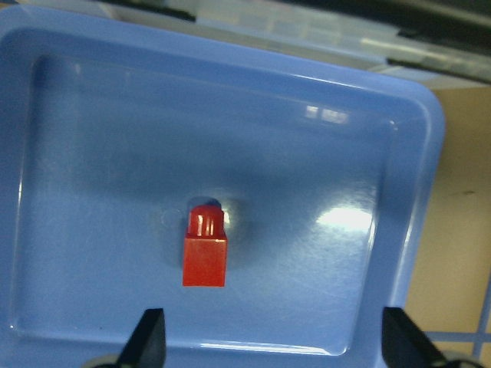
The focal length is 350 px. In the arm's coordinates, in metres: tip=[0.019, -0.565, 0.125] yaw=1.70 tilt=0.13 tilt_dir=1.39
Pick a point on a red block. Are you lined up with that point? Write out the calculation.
Red block: at (205, 241)
Where the gripper would land: (242, 232)
Error right in the picture ≈ -0.030 m
Error up in the picture ≈ 0.005 m, after correcting for the viewing angle (in raw pixels, the point is below the landing spot)
Picture right, in the arm's axes = (cos(yaw), sin(yaw)) = (cos(1.70), sin(1.70)) = (-0.129, 0.992)
Picture up, in the arm's axes = (-sin(yaw), cos(yaw)) = (-0.992, -0.129)
Move = error right × picture right + error up × picture up = -0.030 × (-0.129, 0.992) + 0.005 × (-0.992, -0.129) = (-0.001, -0.030) m
Target = tip + move = (0.019, -0.565) + (-0.001, -0.030) = (0.018, -0.595) m
Distance to move = √((-0.001)² + (-0.030)²) = 0.030 m
Lined up (within 0.02 m)? 0.030 ≥ 0.02, so no
